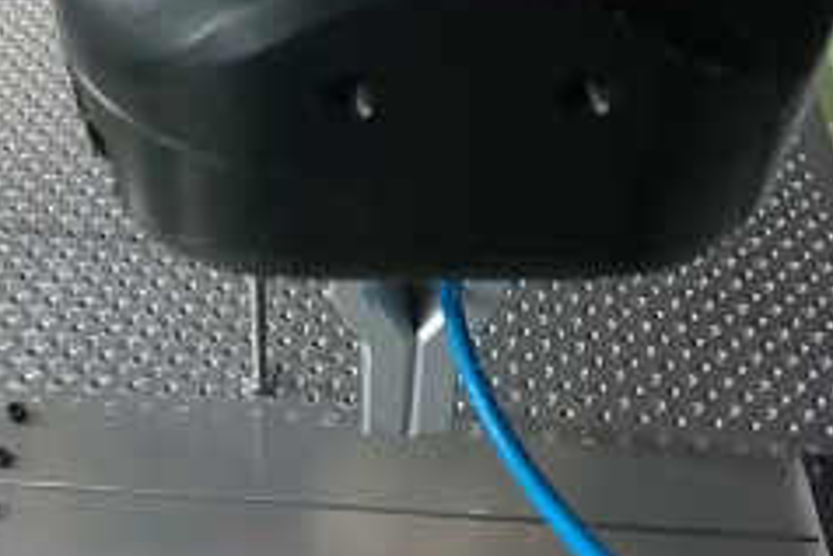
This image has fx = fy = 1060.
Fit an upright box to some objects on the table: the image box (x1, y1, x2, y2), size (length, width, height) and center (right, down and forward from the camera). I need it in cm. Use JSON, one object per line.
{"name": "thin metal rod", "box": [245, 276, 273, 395], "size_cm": [1.6, 1.2, 6.9], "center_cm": [-8.3, 3.3, 56.0]}

